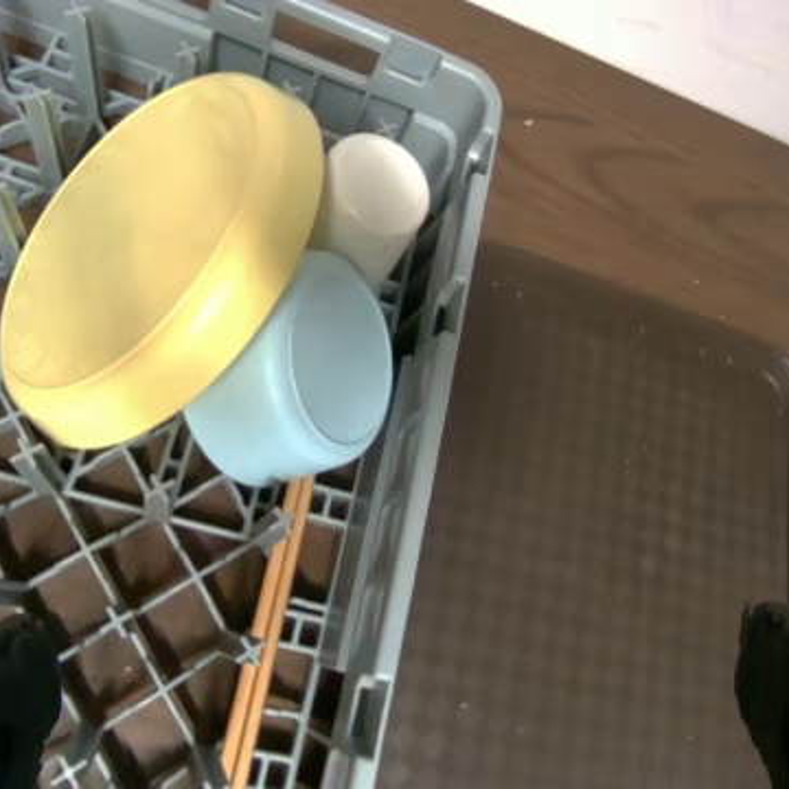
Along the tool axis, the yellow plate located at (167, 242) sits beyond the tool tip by 20.1 cm.
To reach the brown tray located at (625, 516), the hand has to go right.
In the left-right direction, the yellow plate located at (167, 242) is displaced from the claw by 8.5 cm to the left.
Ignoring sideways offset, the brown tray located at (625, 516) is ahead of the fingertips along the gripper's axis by 30.5 cm.
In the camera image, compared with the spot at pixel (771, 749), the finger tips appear higher.
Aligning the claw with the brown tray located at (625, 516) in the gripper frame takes 15.2 cm to the right and 19.8 cm down.
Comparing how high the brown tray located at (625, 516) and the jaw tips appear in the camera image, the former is higher.
